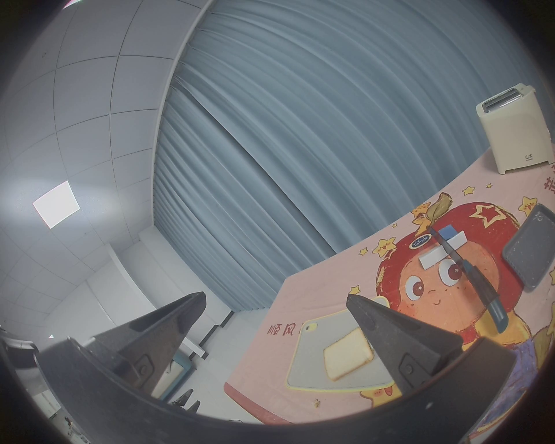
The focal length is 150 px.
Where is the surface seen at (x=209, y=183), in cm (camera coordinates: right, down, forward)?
(-70.6, -40.0, 145.6)

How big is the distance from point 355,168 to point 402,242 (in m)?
0.611

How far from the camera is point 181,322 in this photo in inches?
2.52

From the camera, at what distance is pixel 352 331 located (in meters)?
0.262

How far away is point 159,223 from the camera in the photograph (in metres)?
2.787

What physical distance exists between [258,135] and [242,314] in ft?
10.328

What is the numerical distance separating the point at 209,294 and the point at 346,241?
3247 millimetres

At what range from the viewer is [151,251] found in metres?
2.790

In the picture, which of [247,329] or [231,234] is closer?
[231,234]

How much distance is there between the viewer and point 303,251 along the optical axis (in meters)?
1.274

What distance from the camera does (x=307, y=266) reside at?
136.2 centimetres

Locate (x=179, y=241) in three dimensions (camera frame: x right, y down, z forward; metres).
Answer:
(-1.891, 0.388, 2.596)

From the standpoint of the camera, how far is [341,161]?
32.56 inches

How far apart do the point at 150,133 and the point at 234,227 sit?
1693 mm

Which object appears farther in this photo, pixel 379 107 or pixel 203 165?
pixel 203 165

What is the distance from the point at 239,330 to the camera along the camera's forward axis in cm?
232.5

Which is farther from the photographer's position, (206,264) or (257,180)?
(206,264)
